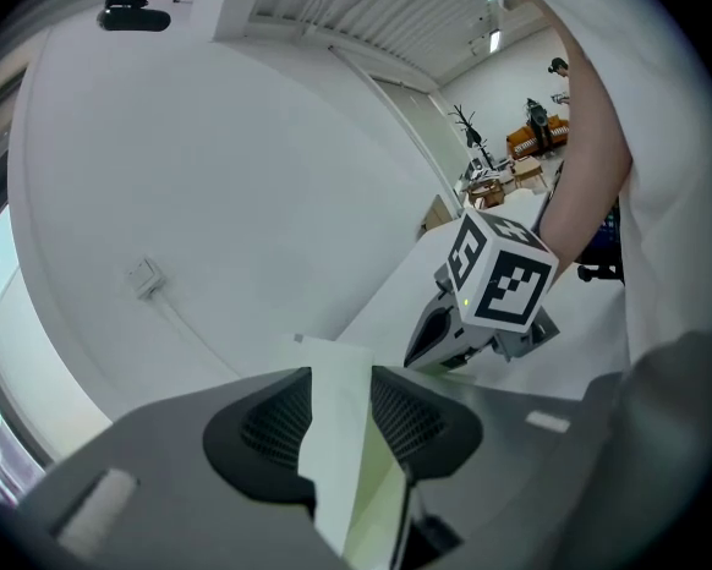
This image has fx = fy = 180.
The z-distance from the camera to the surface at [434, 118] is 2745mm.
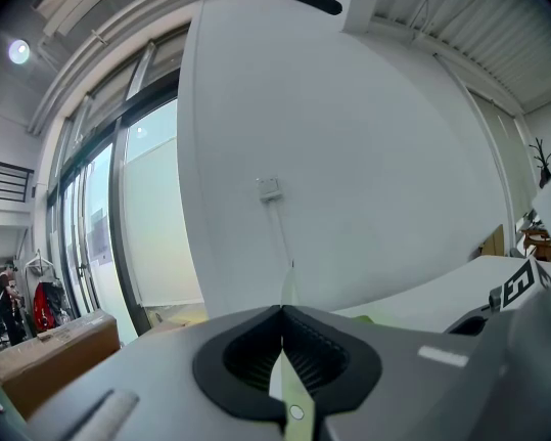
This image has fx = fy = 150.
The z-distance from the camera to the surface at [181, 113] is 653mm.
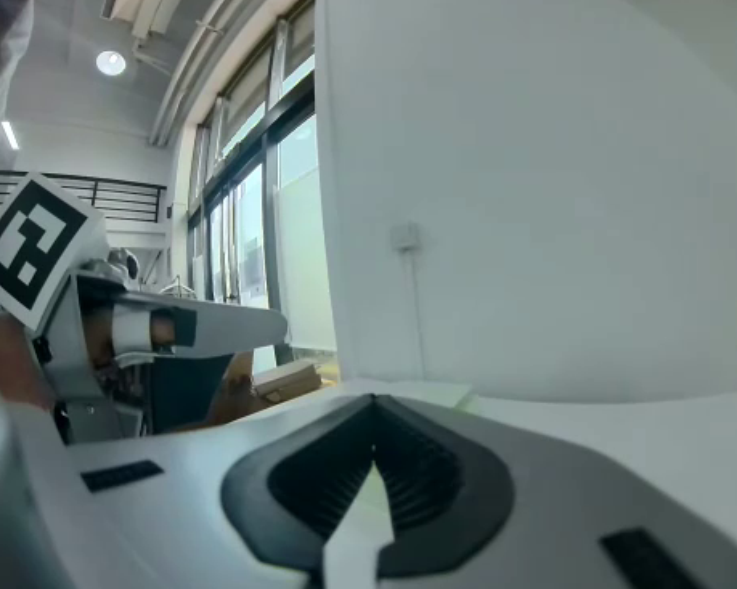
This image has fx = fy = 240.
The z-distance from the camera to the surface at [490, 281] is 633mm.
